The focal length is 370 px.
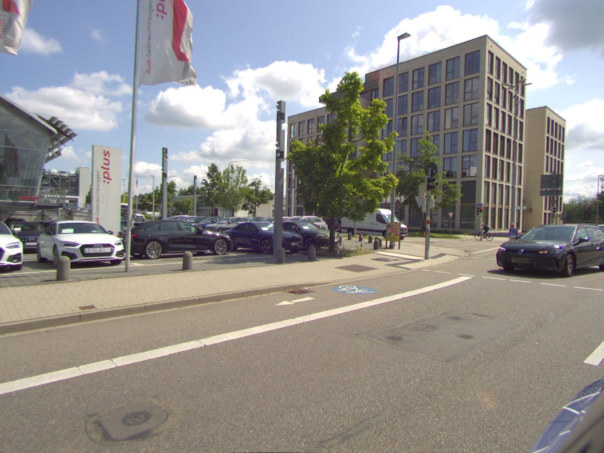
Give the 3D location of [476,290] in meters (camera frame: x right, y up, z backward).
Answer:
(3.76, -1.35, -8.48)

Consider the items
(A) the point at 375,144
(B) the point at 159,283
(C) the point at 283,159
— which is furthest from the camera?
(C) the point at 283,159

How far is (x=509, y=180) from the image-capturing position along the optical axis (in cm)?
5996

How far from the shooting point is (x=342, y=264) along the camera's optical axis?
12.2m

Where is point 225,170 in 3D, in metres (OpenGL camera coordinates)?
(-8.12, 5.76, -39.30)

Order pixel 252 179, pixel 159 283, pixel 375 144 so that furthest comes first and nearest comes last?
pixel 252 179, pixel 375 144, pixel 159 283

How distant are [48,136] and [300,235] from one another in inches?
732

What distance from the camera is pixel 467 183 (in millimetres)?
54971

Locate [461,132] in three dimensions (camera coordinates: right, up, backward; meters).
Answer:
(22.61, 12.90, -55.41)

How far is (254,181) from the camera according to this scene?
4542 cm

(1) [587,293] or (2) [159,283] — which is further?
(1) [587,293]

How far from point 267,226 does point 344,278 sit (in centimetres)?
924

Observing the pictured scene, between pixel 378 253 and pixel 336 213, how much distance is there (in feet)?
9.07

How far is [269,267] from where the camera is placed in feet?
35.0

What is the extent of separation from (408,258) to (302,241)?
4374 millimetres

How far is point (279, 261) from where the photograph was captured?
39.1 feet

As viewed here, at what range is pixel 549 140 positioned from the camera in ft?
241

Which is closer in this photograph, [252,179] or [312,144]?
[312,144]

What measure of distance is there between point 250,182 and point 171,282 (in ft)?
126

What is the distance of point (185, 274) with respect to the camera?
8.88m

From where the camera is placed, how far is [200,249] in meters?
14.9

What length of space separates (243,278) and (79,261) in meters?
5.08

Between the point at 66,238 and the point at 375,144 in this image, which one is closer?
the point at 66,238
